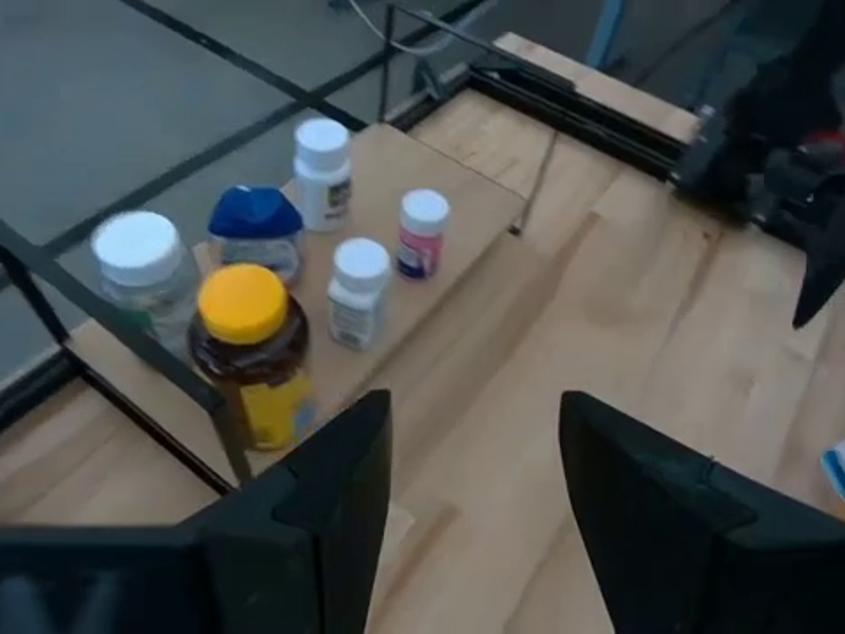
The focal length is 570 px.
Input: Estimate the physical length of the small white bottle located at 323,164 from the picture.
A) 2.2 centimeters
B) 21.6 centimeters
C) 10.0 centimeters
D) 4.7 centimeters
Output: C
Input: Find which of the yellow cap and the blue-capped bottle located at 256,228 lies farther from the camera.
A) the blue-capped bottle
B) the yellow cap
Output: A
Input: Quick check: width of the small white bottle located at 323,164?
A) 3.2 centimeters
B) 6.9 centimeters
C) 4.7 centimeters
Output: C
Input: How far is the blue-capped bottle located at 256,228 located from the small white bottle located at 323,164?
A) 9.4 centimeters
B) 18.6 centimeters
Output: A
